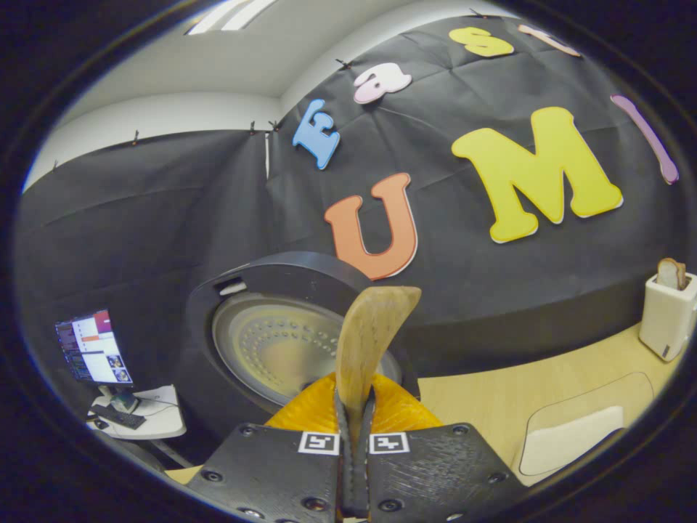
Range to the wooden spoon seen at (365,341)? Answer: about 9.9 cm
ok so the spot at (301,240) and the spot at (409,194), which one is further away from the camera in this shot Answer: the spot at (301,240)
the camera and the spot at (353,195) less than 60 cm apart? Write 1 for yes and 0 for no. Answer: 0
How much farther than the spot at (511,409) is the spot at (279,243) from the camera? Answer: about 69.9 cm
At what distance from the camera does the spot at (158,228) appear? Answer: about 78.5 cm
